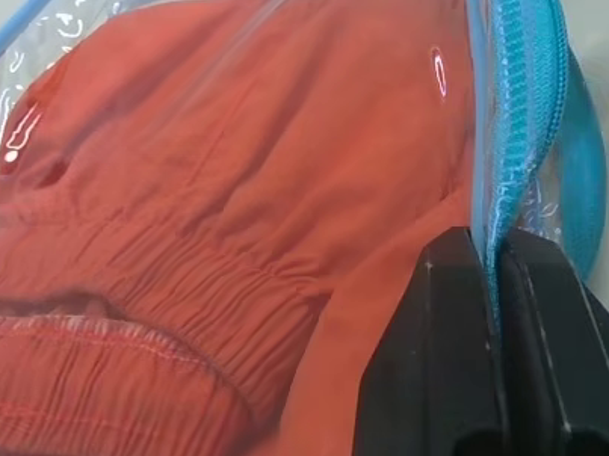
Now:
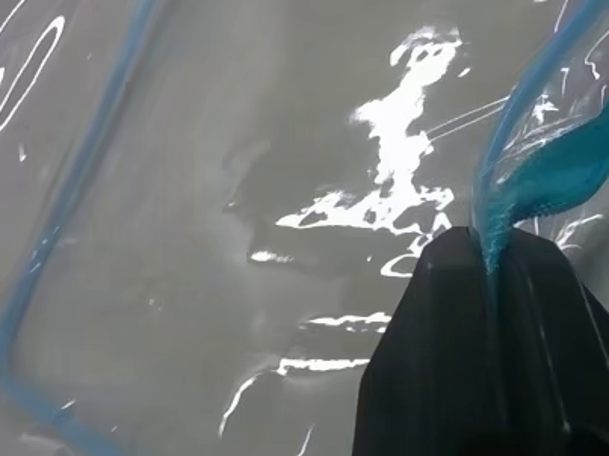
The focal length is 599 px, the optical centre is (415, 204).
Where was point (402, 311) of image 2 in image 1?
on the gripper
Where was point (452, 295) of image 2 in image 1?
on the gripper
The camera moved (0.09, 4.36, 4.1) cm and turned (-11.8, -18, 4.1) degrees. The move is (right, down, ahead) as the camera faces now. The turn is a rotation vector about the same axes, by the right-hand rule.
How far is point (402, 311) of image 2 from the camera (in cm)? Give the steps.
Same point in image 1: it moves with the camera, so can't triangulate
Depth ~ 7.2 cm
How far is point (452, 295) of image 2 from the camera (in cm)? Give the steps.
Same point in image 1: it moves with the camera, so can't triangulate
Depth ~ 7.1 cm
